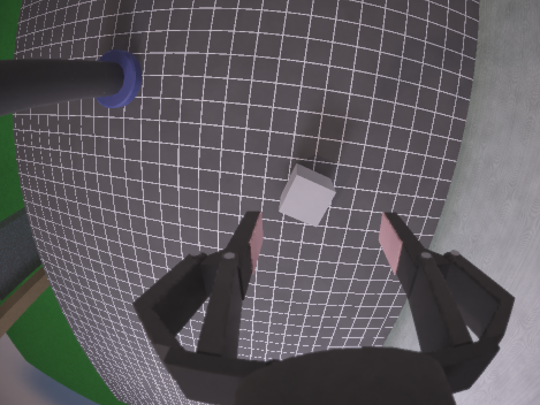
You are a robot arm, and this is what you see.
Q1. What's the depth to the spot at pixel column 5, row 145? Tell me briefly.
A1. Around 1300 millimeters.

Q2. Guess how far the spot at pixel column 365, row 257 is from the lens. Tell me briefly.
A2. About 425 millimeters.

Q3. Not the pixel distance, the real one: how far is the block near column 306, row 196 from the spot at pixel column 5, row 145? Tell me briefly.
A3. About 2291 millimeters, straight-line.

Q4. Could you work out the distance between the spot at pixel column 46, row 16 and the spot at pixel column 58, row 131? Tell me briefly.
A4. Best guess: 232 millimeters.

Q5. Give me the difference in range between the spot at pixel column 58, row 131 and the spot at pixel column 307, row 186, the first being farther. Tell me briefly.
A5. By about 58 millimeters.

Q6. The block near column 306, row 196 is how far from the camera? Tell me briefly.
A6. Looks like 332 millimeters.

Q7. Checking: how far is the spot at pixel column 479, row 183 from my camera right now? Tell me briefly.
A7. The depth is 585 millimeters.

